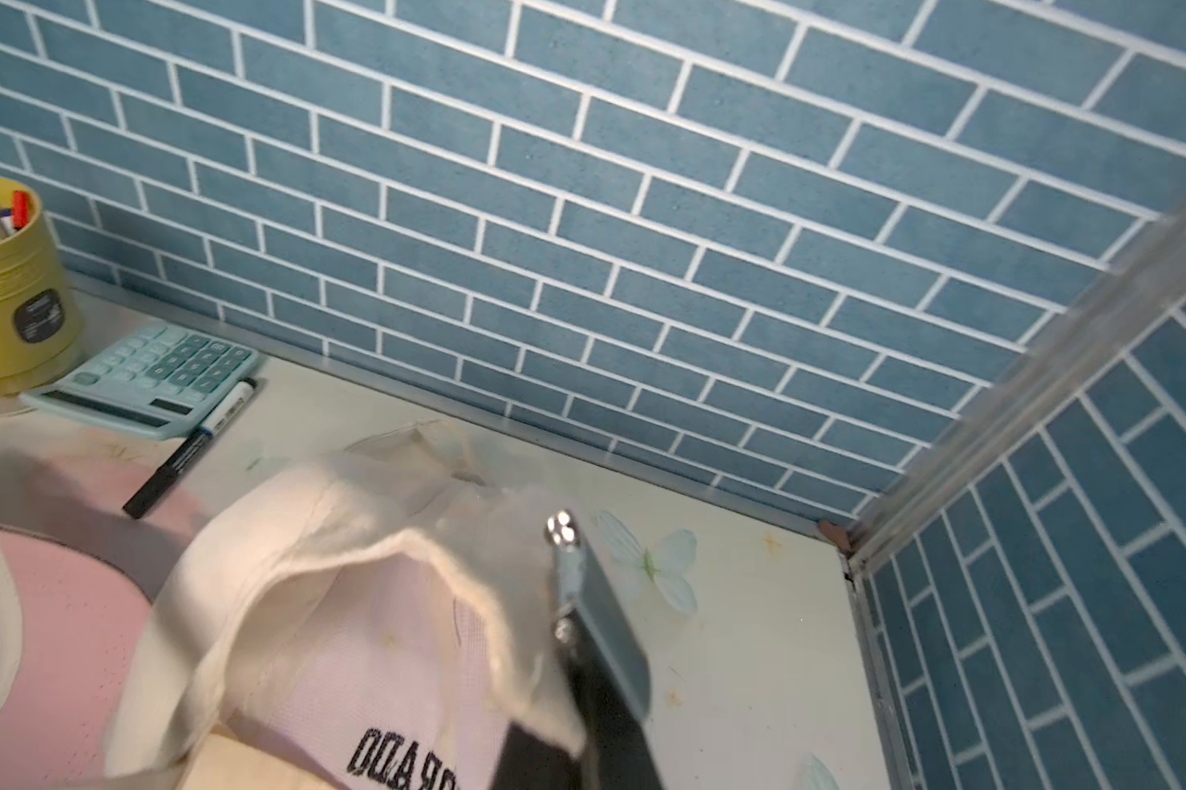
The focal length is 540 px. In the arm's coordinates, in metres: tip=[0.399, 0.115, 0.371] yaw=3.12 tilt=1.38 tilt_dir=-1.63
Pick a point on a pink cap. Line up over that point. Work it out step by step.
Pink cap: at (57, 619)
Going straight down, the gripper lands: below the image
Gap right in the image: about -0.258 m
Gap up in the image: about 0.119 m
Image right, in the arm's axes = (cos(yaw), sin(yaw)) = (cos(3.12), sin(3.12)) = (-1.000, 0.022)
Image up, in the arm's axes = (-sin(yaw), cos(yaw)) = (-0.022, -1.000)
Move = gap right * image right + gap up * image up = -0.258 * (-1.000, 0.022) + 0.119 * (-0.022, -1.000) = (0.255, -0.125) m
Target = tip + move = (0.399, 0.115) + (0.255, -0.125) = (0.654, -0.010) m
Distance to move = sqrt(0.255^2 + (-0.125)^2) = 0.284 m
Lined up before moving (within 0.02 m)? 0.284 >= 0.02, so no
